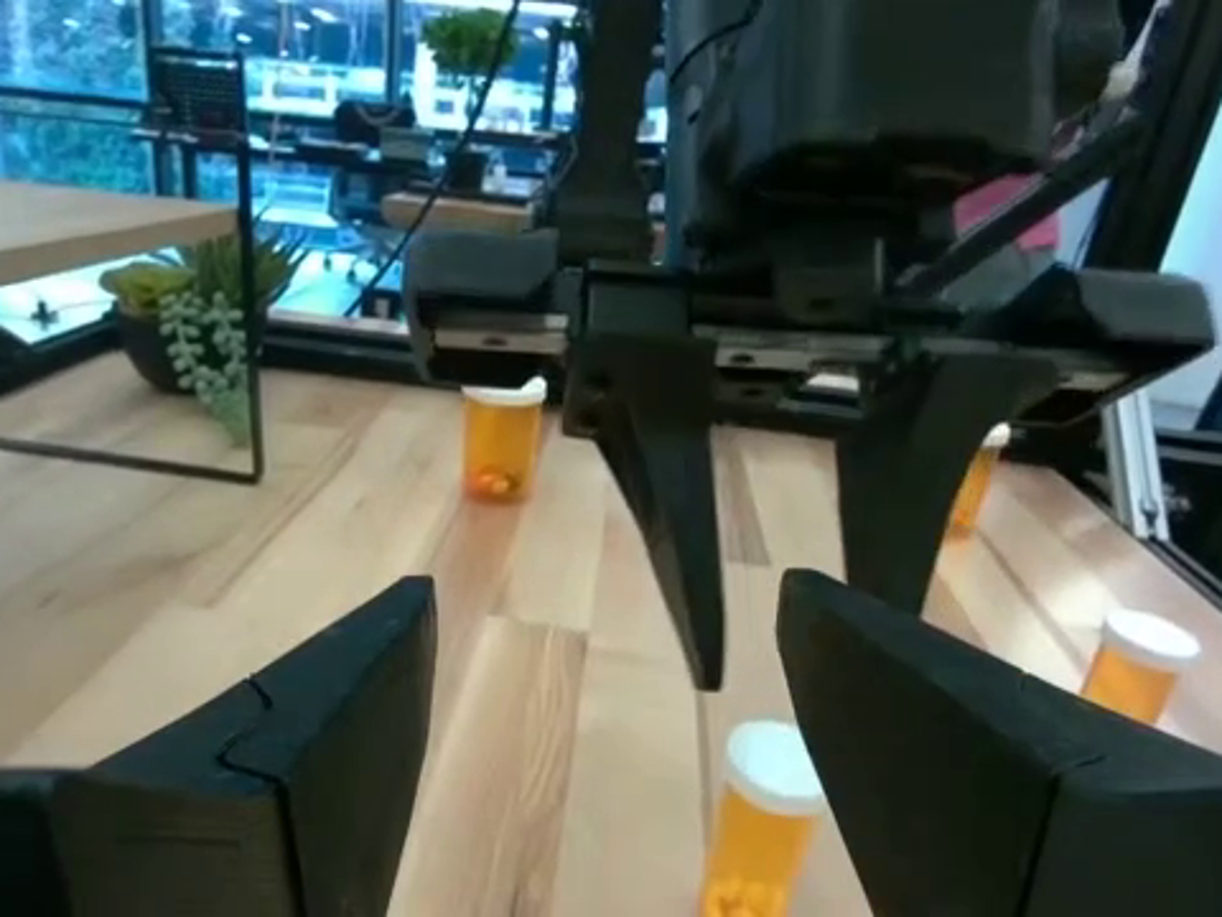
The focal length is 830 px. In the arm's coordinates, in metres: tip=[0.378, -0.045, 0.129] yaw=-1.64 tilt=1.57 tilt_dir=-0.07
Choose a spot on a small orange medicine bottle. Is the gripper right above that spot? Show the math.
Small orange medicine bottle: at (762, 816)
Where the gripper would land: below the image
Error right in the image ≈ 0.054 m
Error up in the image ≈ 0.058 m
Image right, in the arm's axes = (cos(yaw), sin(yaw)) = (cos(-1.64), sin(-1.64)) = (-0.069, -0.998)
Image up, in the arm's axes = (-sin(yaw), cos(yaw)) = (0.998, -0.069)
Move = error right * image right + error up * image up = 0.054 * (-0.069, -0.998) + 0.058 * (0.998, -0.069) = (0.054, -0.058) m
Goal = tip + move = (0.378, -0.045) + (0.054, -0.058) = (0.432, -0.103) m
Length of the move = sqrt(0.054^2 + (-0.058)^2) = 0.079 m
Lined up (within 0.02 m)? 0.079 >= 0.02, so no
